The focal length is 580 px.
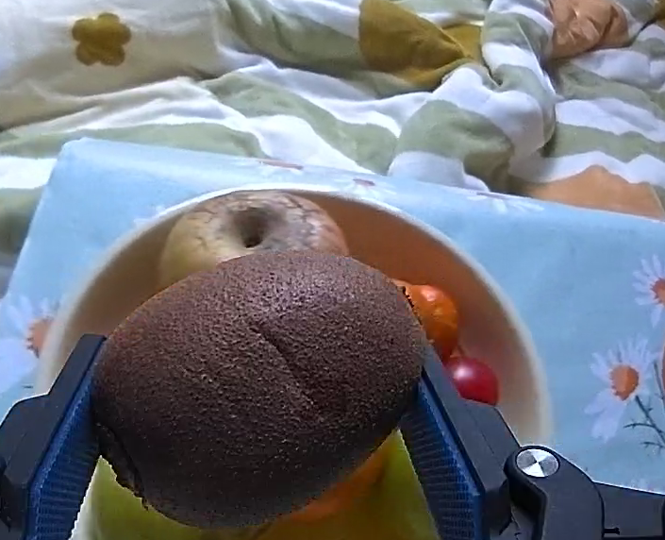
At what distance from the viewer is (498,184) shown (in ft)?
1.809

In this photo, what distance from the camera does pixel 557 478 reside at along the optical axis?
0.259 ft

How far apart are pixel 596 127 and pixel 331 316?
28.68 inches

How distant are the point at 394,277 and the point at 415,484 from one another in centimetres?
10.9

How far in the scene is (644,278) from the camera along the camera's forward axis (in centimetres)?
32.4

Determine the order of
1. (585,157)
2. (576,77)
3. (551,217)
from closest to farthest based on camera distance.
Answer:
(551,217)
(585,157)
(576,77)

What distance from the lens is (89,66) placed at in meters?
0.551

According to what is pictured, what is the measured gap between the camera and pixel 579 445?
0.850ft

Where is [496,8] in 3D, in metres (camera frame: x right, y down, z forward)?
(0.231, -0.342, 0.708)

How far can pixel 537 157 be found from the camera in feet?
2.091

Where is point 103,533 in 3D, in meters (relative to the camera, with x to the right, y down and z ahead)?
(-0.069, 0.086, 0.161)

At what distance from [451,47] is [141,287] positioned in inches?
21.44

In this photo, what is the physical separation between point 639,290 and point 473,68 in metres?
0.344

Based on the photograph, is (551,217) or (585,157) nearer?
(551,217)

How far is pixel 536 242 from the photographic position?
321mm

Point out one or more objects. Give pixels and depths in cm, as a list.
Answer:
- brown kiwi [261,381]: 9.2 cm

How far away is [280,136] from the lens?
20.93 inches

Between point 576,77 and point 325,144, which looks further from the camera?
point 576,77
